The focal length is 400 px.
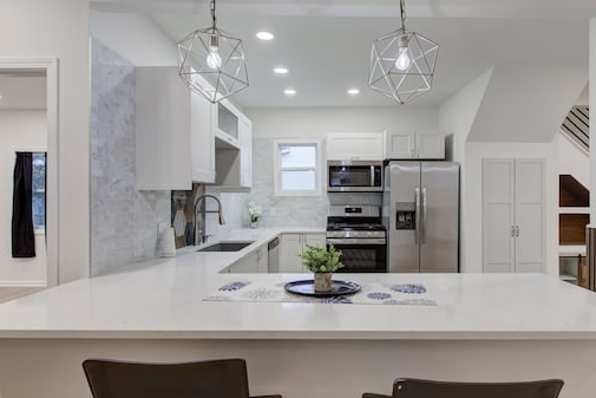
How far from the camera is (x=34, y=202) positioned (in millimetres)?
5832

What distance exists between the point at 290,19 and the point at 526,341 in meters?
2.51

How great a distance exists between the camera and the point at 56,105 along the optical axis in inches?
88.1

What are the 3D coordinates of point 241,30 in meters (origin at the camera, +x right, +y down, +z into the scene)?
(-0.43, -1.30, 3.12)

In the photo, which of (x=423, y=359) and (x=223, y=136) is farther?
(x=223, y=136)

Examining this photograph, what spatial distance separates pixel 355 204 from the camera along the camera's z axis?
5653mm

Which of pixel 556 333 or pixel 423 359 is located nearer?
pixel 556 333

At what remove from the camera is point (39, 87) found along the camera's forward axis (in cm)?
470

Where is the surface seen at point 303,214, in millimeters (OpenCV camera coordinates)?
(96, 222, 5837)

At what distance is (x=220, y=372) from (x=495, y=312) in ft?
3.35

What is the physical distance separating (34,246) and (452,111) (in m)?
5.95

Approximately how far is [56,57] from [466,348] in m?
2.46

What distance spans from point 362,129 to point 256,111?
1560mm

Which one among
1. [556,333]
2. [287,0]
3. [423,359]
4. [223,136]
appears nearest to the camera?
[556,333]

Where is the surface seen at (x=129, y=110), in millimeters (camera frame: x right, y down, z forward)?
(-1064, -562, 2614)

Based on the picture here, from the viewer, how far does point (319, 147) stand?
5792mm

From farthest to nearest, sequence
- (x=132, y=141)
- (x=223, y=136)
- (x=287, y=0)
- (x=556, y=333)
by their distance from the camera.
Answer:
(x=223, y=136)
(x=132, y=141)
(x=287, y=0)
(x=556, y=333)

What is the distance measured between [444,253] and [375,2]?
11.0ft

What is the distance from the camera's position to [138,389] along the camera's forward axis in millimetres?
1094

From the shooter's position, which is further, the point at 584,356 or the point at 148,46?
the point at 148,46

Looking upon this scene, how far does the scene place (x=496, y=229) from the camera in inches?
182

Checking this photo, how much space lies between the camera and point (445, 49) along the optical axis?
3427 mm

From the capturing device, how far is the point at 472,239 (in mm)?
4634
